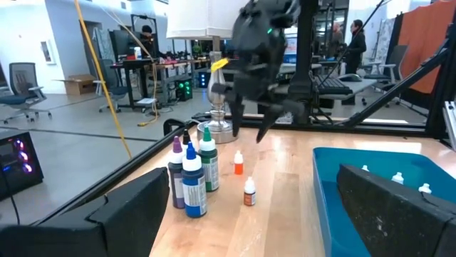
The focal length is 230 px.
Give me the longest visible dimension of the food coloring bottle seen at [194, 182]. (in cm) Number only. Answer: 11.7
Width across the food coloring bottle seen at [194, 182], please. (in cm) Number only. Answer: 3.2
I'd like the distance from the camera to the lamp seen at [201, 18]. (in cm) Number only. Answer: 47.1
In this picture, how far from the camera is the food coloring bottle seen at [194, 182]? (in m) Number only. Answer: 0.337
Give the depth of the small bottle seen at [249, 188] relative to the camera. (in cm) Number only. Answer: 38.3
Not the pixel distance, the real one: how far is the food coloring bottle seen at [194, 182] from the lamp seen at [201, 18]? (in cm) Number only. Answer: 33.2
